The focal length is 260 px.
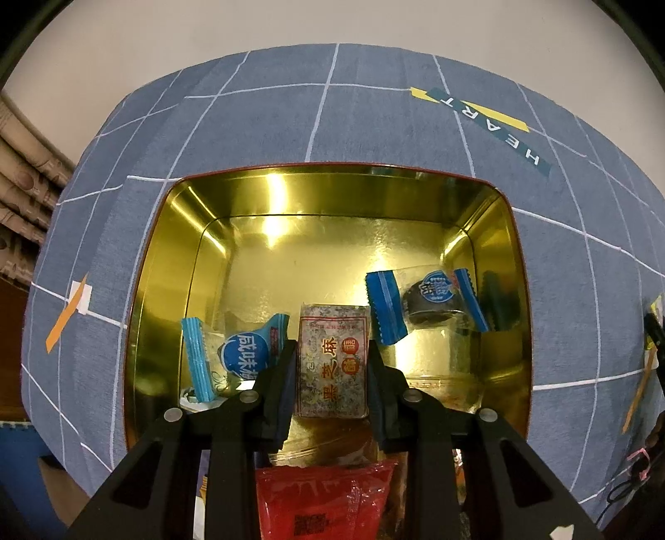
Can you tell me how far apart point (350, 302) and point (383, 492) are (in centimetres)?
10.0

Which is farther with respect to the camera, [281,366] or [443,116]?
[443,116]

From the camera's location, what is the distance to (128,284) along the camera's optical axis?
0.496 feet

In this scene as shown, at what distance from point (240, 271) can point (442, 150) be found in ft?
0.564

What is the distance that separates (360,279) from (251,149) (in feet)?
0.447

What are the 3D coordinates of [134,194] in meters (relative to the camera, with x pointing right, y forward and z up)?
(-0.176, 0.168, 0.079)

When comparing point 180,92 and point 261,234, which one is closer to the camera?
point 261,234

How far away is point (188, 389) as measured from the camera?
0.119m

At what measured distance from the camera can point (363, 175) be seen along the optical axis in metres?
0.111

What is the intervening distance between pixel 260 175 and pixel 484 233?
0.397 ft

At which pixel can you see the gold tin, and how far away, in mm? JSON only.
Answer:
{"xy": [174, 232], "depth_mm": 121}

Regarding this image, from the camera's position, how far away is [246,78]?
215mm

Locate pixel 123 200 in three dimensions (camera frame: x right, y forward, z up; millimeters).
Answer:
(-187, 165, 73)

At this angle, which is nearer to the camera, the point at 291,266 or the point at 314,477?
the point at 314,477

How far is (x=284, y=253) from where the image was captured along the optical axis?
148 mm

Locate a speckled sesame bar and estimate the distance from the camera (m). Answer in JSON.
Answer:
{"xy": [332, 361], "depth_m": 0.107}

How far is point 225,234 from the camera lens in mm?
154

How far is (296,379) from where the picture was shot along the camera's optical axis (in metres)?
0.106

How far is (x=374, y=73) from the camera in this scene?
202 millimetres
